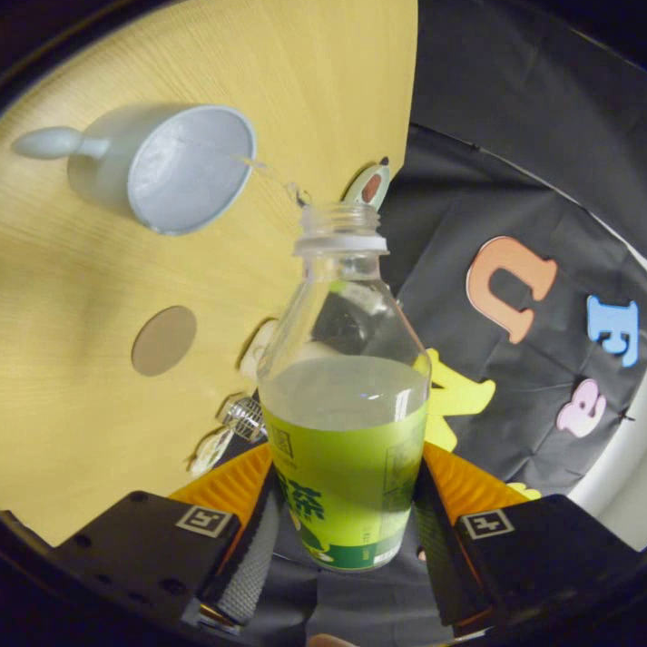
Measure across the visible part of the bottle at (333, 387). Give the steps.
Real size: about 6.4 cm
Endpoints: (259, 387), (429, 387)
Apparent size = 429 - 259 = 170 px
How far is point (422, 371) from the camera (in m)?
0.11
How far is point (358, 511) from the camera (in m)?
0.10
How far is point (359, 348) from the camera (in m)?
0.10
